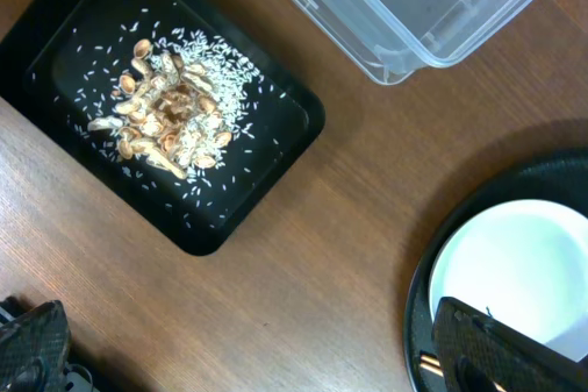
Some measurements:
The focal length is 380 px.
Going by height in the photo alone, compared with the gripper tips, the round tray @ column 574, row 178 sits higher.
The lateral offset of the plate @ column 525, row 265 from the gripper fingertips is 27.9 centimeters to the right.
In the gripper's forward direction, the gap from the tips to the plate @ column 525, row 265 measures 24.0 centimeters.
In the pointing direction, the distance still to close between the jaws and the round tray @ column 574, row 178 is 27.3 centimeters.
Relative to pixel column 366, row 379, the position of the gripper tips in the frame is higher.
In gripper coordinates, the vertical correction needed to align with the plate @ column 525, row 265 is 17.0 centimeters down.
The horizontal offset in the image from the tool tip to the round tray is 32.3 centimeters to the right.
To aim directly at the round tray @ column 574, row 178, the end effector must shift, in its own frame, down.
